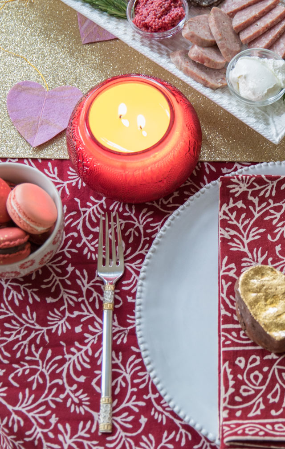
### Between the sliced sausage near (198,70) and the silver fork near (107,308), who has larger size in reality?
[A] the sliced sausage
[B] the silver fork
B

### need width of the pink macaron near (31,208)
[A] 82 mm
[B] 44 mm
B

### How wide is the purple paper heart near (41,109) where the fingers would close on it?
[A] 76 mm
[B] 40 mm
A

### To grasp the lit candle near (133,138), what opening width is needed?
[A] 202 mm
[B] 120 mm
B

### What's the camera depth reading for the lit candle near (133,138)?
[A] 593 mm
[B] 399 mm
A

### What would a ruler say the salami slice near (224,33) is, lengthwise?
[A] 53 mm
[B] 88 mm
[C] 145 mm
A

